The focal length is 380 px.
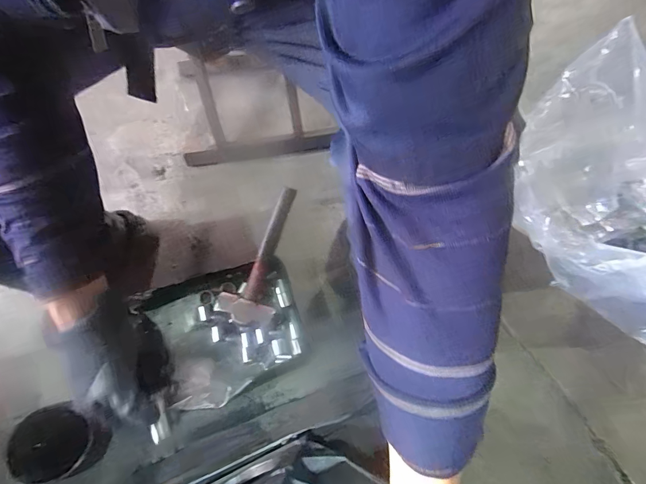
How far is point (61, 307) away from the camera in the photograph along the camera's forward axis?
0.340 meters

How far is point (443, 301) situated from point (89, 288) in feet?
1.069

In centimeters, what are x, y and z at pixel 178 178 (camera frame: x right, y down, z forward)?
(-30.1, -13.2, 78.4)

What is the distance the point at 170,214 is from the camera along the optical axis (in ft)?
2.506

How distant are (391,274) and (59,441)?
683mm

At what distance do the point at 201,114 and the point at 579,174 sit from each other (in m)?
0.703

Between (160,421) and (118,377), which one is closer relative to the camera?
(118,377)

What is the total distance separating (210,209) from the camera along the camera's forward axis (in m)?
0.784

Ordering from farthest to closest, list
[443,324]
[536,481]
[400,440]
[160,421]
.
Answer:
[536,481], [160,421], [400,440], [443,324]

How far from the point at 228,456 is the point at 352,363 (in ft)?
0.823

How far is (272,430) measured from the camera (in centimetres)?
62.6

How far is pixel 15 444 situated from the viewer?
1.866 ft

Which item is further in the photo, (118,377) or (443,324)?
(118,377)

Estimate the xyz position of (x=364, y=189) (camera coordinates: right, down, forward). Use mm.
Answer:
(23, -30, 212)

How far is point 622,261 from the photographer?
0.607 meters

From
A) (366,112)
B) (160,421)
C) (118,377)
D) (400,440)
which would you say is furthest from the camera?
(160,421)

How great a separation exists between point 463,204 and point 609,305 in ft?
2.201

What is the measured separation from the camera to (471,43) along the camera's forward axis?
14.0cm

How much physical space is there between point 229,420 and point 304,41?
1.931 feet

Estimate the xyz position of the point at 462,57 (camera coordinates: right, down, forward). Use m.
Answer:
(0.053, -0.070, 0.143)

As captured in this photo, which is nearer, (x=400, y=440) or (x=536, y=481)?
(x=400, y=440)

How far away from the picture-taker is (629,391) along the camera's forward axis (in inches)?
24.45

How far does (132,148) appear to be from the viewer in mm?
776
